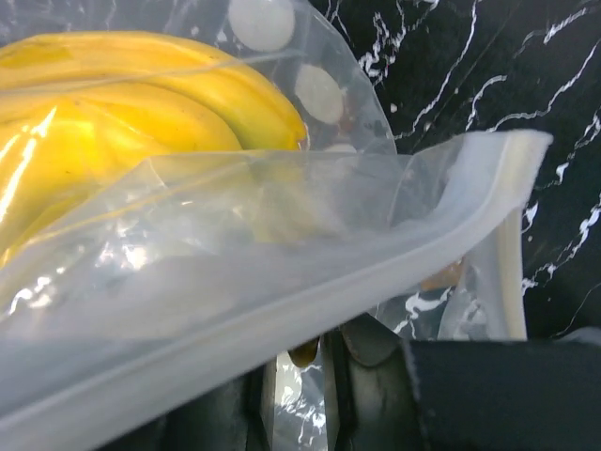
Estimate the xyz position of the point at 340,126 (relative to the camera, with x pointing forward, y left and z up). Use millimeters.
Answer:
(265, -26, 74)

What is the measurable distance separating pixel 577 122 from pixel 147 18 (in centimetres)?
31.2

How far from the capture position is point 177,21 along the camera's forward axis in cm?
26.8

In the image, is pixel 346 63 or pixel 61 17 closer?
pixel 346 63

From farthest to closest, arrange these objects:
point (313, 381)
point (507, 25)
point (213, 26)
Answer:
point (313, 381) > point (213, 26) > point (507, 25)

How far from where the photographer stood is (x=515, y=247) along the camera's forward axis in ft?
0.873

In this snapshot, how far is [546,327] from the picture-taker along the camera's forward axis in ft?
0.913

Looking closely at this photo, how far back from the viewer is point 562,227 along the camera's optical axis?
261 mm

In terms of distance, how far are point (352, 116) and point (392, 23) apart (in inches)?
2.59

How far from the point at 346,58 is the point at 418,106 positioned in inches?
2.39

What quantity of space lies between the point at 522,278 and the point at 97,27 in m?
0.374

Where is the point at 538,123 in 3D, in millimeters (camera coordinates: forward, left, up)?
(248, -160, 72)

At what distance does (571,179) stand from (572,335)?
11.3cm

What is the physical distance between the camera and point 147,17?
0.270 metres

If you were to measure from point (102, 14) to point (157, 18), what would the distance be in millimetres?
44

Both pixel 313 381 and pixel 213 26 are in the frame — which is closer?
pixel 213 26

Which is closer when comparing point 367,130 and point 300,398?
point 367,130

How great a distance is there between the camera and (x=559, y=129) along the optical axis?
0.247 metres

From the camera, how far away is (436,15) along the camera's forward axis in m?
0.242

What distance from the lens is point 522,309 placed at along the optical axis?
0.908 ft

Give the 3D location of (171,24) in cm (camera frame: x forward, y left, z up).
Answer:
(26.9, 9.8, 15.1)

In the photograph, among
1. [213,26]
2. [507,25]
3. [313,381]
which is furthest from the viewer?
[313,381]

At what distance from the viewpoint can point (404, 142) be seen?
26.3cm
